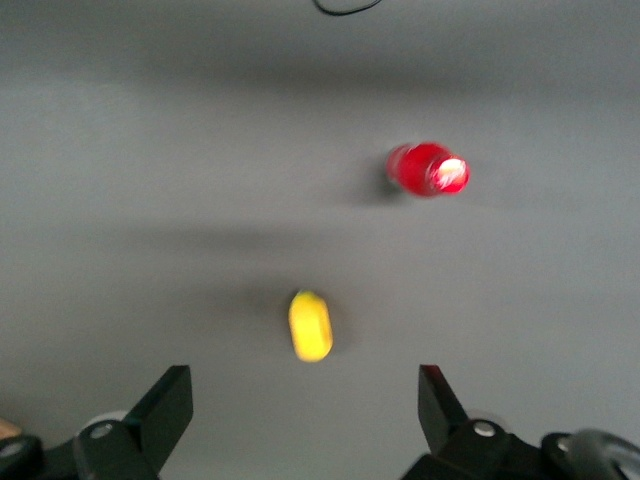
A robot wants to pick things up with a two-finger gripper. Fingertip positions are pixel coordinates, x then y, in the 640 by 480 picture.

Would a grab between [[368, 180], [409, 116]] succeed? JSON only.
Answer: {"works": false, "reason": "misses"}

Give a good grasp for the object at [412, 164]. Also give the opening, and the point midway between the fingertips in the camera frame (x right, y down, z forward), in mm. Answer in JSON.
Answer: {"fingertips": [[425, 209], [438, 139]], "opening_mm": 56, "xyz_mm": [86, -53, 310]}

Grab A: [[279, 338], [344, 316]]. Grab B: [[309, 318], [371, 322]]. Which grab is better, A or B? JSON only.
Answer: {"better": "A", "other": "finger_hits_object"}

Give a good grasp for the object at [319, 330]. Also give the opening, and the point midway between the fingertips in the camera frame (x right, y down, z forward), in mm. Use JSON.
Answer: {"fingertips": [[285, 326], [336, 319]], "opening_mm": 64, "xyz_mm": [-16, 103, 480]}

